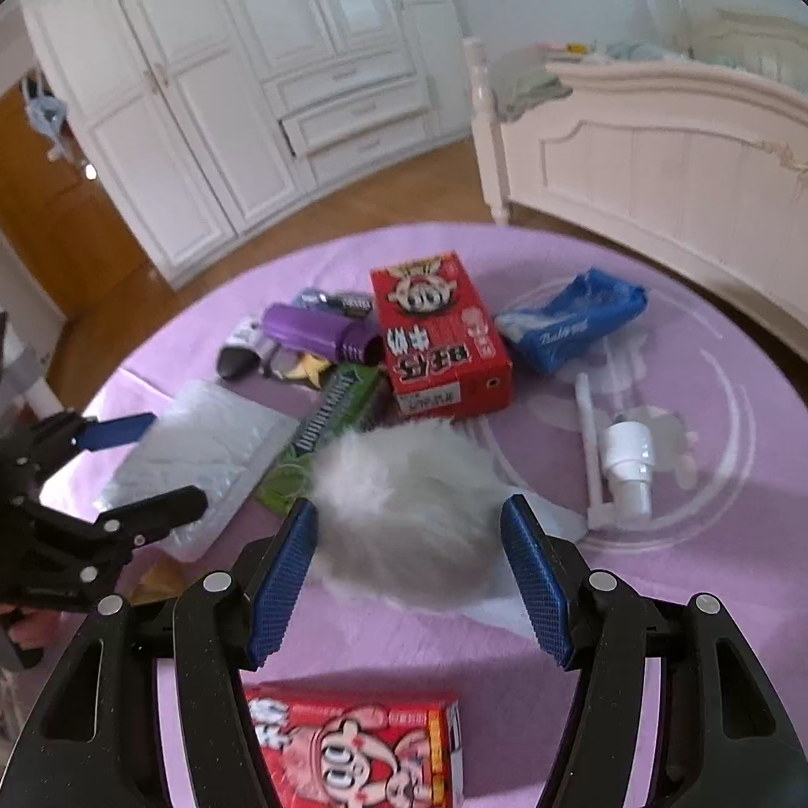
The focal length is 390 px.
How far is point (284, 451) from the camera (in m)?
0.17
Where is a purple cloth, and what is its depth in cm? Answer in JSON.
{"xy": [700, 374], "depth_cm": 15.3}
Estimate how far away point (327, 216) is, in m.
1.69
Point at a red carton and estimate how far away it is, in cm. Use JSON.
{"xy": [448, 360], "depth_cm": 16.3}
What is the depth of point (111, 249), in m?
1.94
